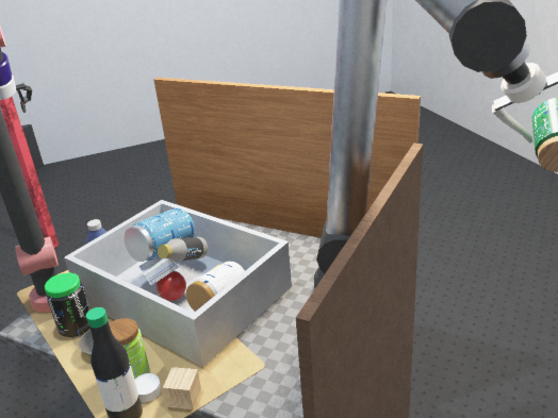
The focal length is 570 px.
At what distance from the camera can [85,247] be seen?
1285 millimetres

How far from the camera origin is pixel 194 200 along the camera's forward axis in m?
1.740

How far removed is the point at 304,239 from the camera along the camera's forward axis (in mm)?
1468

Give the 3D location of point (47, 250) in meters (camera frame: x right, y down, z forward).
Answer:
(-0.506, 0.091, 1.229)

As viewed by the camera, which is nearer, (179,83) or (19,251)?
(19,251)

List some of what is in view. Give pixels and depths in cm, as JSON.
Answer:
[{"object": "box", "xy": [158, 269], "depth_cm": 123.0}, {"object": "cylinder", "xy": [148, 387], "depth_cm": 103.5}, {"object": "jar", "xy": [157, 233], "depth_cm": 122.4}]

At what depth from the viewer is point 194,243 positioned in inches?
48.84

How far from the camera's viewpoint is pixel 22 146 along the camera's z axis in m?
2.540

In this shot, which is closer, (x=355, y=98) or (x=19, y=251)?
(x=355, y=98)

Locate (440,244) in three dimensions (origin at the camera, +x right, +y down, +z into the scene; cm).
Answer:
(72.9, 15.9, 259.2)

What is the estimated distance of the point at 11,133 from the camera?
8.227ft

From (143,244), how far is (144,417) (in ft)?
1.200

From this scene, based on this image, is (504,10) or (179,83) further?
(179,83)

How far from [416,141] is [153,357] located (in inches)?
29.74

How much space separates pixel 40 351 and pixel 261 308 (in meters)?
0.470

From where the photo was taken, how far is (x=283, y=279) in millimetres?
1266

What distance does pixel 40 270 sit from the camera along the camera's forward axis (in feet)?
4.079

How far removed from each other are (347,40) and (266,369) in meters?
0.620
